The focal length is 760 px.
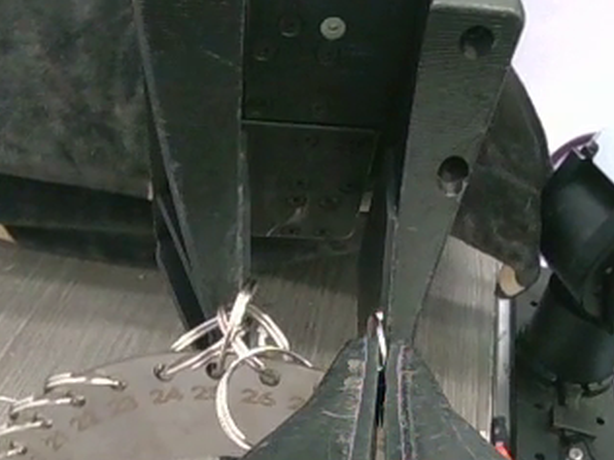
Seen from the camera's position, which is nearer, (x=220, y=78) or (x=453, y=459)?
(x=453, y=459)

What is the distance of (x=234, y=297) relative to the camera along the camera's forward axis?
0.608 feet

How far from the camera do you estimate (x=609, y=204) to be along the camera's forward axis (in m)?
0.40

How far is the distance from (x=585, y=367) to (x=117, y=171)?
30.2cm

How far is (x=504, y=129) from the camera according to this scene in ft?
1.34

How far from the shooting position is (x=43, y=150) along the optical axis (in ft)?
1.42

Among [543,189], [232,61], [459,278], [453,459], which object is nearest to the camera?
[453,459]

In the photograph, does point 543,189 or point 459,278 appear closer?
point 543,189

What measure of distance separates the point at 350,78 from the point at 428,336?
34.3cm

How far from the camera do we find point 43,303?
484 mm

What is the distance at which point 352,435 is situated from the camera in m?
0.09

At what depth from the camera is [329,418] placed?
100 millimetres

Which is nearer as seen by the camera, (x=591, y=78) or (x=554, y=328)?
(x=554, y=328)

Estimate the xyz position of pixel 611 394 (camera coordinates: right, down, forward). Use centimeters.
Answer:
(19.8, 10.8, 47.4)

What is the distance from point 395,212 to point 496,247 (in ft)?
0.75

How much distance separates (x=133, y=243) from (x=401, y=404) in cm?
41.9

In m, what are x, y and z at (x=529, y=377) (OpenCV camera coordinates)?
(0.144, 0.095, 0.477)

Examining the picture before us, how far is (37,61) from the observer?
1.400 ft

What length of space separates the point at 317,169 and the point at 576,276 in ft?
0.81

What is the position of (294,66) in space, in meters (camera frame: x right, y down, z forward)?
(-0.003, -0.039, 0.189)

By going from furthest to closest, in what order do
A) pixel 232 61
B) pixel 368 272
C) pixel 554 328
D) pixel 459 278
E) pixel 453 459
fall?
pixel 459 278 → pixel 554 328 → pixel 368 272 → pixel 232 61 → pixel 453 459

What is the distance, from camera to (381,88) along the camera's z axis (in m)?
0.19

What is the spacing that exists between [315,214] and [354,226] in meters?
0.01
